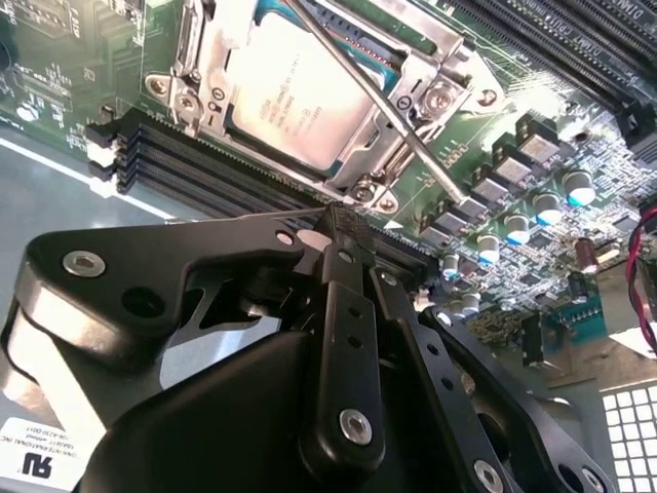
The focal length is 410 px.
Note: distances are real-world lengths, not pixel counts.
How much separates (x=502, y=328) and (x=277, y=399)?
0.178 metres

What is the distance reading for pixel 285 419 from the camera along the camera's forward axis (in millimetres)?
67

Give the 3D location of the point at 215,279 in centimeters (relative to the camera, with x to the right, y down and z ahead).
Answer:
(-2.7, 0.8, 9.7)

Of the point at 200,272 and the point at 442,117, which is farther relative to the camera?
the point at 442,117

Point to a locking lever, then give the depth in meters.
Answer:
[380, 106], 0.119 meters

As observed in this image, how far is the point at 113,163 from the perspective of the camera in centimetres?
15.8

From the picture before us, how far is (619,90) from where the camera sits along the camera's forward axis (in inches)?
4.20

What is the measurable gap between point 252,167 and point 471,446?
0.130 metres

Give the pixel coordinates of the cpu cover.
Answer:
[416, 72]

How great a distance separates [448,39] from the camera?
10.8cm

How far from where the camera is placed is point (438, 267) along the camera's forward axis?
18.1cm

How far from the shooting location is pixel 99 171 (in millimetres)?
158

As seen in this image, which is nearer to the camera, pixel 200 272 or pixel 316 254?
pixel 200 272

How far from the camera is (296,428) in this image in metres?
0.066

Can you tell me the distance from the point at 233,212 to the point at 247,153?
0.036 metres

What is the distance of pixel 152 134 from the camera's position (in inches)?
6.11

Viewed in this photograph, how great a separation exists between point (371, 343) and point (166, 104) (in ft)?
0.384

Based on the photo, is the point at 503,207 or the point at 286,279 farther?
the point at 503,207

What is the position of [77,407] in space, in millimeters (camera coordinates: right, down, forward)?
(-39, 25, 62)
